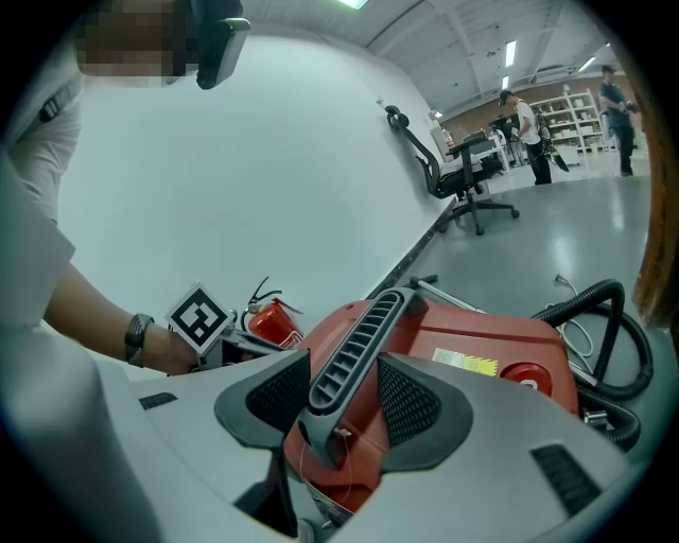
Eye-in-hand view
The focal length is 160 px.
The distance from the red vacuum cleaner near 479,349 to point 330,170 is 87.8 centimeters.
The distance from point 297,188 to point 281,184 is 7.2 centimeters.
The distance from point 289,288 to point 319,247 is 22.6 centimeters.
